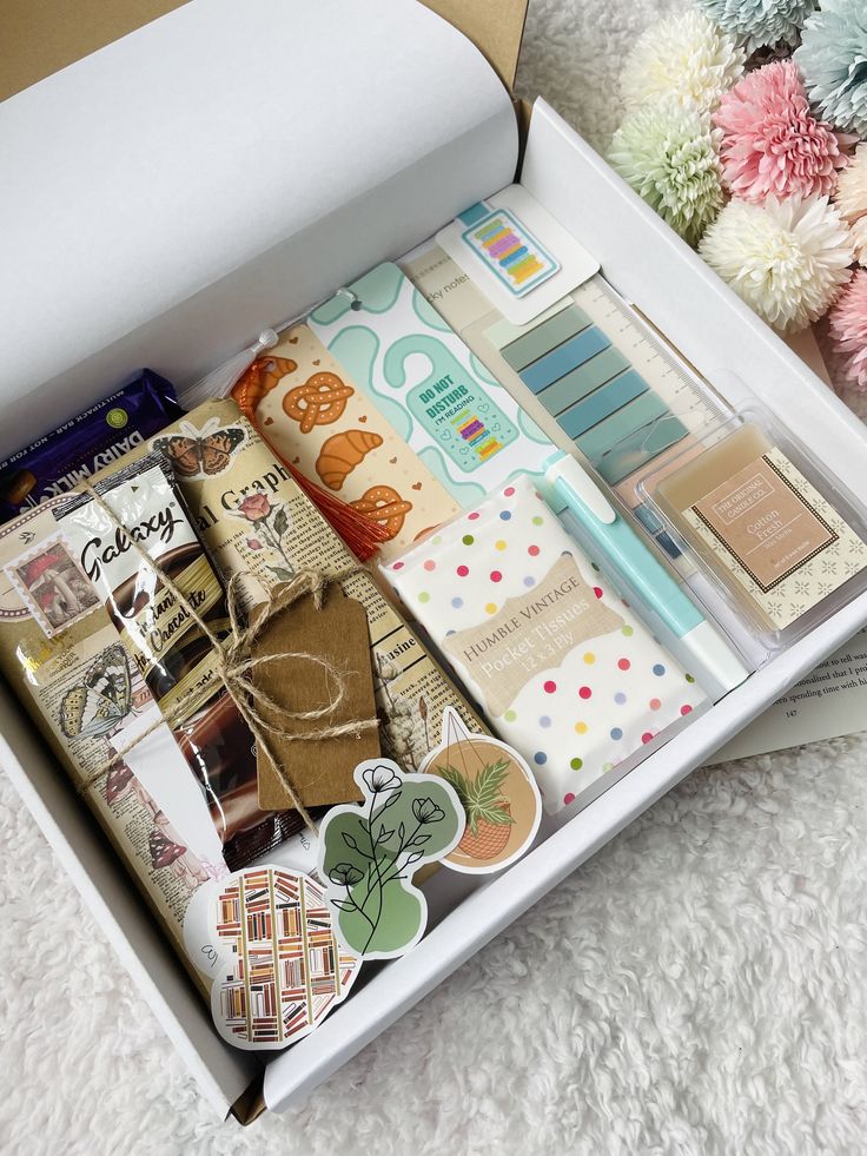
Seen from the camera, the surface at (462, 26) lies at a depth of 58.0 centimetres.
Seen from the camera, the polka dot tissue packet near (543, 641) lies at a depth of 53.1 centimetres.
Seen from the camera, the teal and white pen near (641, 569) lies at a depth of 54.9 centimetres.
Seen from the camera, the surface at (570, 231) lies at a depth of 60.8 centimetres.
